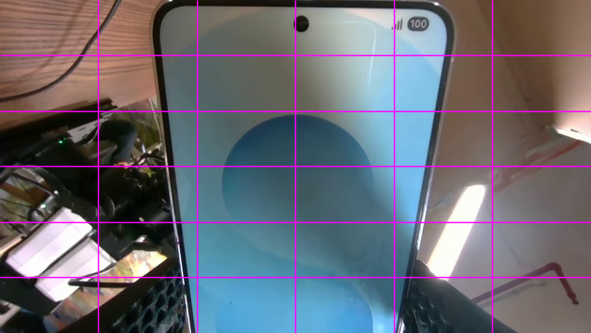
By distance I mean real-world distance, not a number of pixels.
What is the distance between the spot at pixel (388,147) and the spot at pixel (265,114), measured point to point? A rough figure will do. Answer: 32 mm
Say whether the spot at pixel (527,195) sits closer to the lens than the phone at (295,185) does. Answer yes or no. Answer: no
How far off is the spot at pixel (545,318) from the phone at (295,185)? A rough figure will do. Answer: 3252 mm
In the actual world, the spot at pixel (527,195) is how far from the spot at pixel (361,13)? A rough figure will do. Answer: 2909 mm
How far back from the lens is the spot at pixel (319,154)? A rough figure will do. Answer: 77 mm
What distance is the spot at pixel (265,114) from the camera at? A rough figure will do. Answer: 73 mm
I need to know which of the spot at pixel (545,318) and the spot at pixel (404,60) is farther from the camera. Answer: the spot at pixel (545,318)
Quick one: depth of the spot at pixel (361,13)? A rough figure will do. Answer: 65 mm
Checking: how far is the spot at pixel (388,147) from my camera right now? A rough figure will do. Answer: 76 mm
